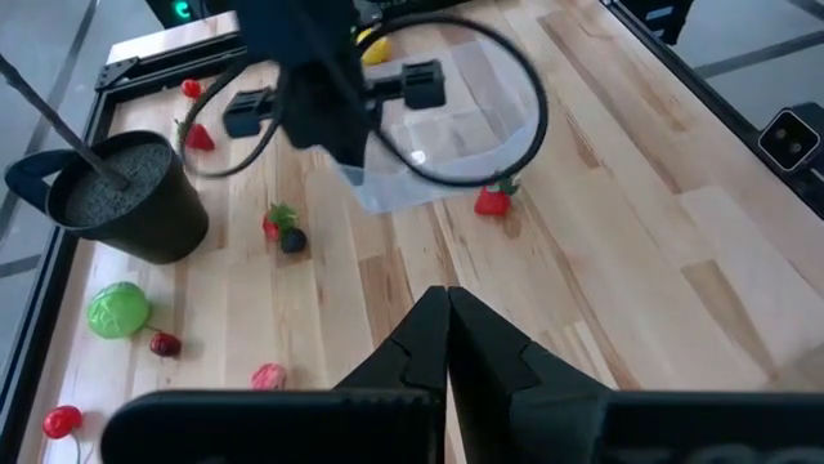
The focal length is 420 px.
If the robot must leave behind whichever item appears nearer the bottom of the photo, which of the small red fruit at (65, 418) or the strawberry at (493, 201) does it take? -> the strawberry
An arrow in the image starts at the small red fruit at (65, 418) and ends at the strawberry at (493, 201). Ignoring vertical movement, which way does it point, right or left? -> right
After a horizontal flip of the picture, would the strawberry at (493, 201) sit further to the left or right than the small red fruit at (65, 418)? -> left
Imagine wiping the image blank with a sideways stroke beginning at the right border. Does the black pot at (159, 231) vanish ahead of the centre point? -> no
